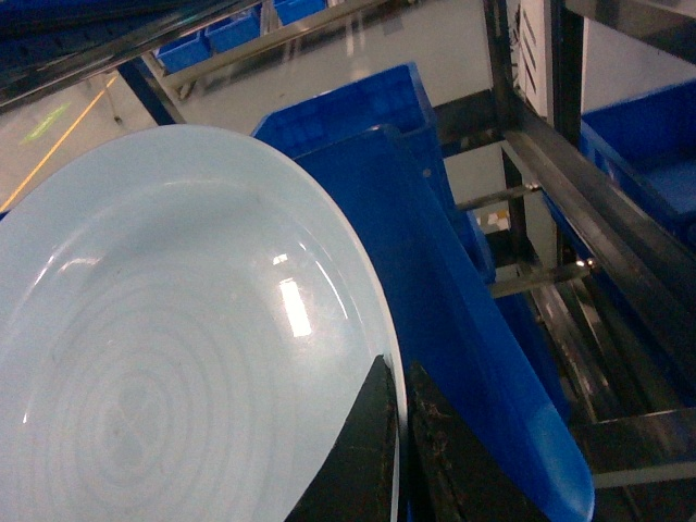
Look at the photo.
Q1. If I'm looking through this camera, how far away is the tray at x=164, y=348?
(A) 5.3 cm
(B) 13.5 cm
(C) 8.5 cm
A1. B

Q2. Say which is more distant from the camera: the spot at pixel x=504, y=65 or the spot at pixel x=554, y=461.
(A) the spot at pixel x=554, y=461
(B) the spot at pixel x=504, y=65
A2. B

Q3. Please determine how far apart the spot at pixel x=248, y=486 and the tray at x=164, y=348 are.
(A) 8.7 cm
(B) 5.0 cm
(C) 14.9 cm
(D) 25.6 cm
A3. B

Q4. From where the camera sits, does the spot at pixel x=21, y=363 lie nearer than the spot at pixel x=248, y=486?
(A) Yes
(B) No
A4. B

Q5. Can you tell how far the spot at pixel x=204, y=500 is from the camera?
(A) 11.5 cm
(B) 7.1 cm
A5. A

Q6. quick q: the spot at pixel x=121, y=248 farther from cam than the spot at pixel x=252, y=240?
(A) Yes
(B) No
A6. A

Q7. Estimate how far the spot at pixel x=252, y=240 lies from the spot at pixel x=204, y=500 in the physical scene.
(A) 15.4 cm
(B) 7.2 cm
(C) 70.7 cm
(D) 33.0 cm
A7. B

